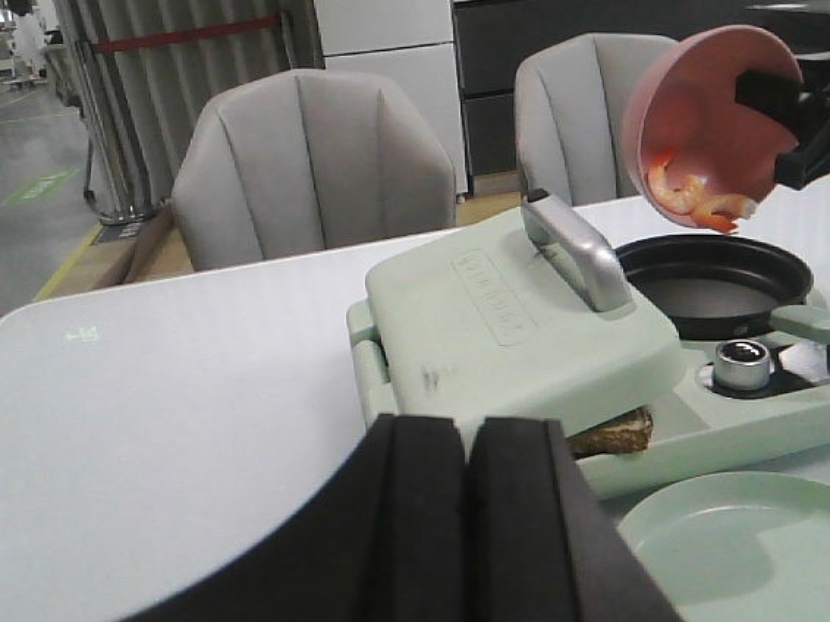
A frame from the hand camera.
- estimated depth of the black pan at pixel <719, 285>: 23.7 inches.
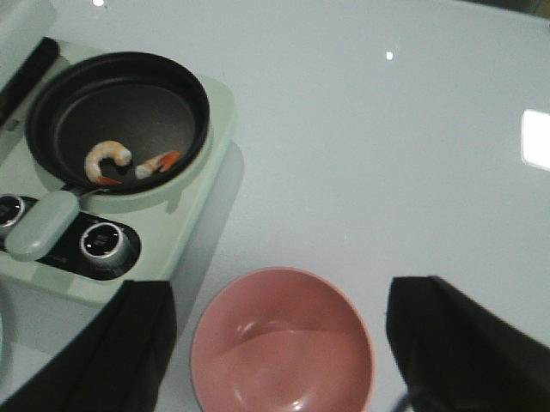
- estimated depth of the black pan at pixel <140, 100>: 17.4 inches.
